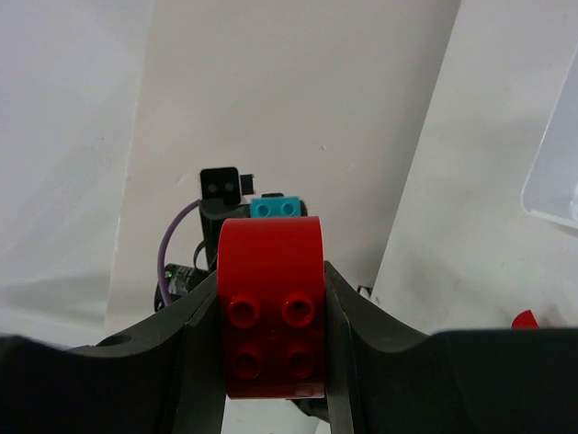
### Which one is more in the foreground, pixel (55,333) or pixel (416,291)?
Pixel (416,291), by the look of it.

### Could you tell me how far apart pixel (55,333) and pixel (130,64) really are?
Around 64.4cm.

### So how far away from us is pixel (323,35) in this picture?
Looks like 69.5cm.

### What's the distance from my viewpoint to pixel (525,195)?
Pixel (525,195) sits about 28.6cm away.

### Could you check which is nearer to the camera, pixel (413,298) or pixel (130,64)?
Closer: pixel (413,298)

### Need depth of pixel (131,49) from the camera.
Depth: 71.2cm.

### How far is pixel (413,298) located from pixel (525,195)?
Around 29.3cm.

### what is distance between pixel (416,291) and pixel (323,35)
About 50.1cm.

